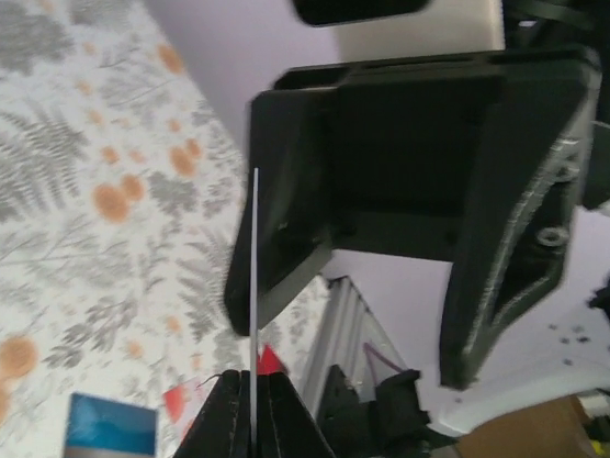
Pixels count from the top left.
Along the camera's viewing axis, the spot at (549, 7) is 19.4 cm out.
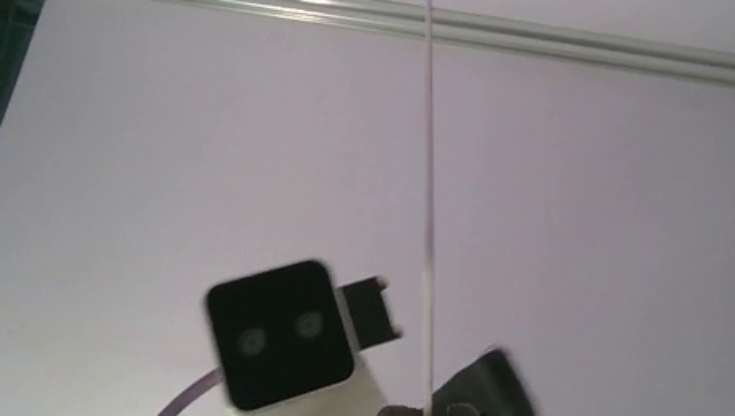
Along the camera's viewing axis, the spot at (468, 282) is 75.5 cm out.
